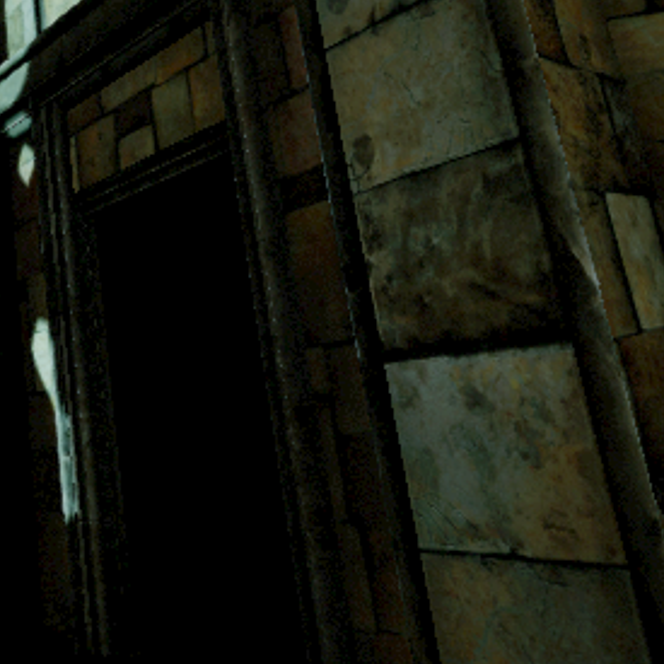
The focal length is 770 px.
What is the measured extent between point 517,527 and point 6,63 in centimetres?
424

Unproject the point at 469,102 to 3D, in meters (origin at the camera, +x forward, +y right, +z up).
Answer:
(2.30, 0.41, 0.70)

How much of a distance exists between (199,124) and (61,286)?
1.50m

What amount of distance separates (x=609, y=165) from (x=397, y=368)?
924 mm

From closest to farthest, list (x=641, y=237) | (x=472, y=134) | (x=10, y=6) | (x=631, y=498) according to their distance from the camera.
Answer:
(x=631, y=498) → (x=472, y=134) → (x=641, y=237) → (x=10, y=6)

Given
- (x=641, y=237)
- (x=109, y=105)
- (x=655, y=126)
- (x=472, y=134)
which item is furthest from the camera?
(x=109, y=105)

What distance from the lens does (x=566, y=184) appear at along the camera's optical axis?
2148mm

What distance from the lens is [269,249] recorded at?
3.42 m

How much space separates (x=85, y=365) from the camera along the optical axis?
15.2ft

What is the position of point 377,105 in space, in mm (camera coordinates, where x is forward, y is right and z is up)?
(2511, 152, 760)

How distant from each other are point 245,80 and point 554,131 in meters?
1.74

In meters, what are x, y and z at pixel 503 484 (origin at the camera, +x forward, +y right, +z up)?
(2.39, 0.46, -0.39)

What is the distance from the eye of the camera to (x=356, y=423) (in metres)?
3.39

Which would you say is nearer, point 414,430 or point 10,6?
point 414,430

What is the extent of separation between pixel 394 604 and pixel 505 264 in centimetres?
164

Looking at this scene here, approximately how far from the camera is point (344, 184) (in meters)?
2.61

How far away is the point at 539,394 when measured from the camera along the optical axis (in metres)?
2.28

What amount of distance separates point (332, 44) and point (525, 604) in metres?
1.80

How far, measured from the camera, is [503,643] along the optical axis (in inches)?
96.6

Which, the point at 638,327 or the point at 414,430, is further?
the point at 414,430

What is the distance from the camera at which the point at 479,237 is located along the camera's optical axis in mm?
2339

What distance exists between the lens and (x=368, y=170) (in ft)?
8.42
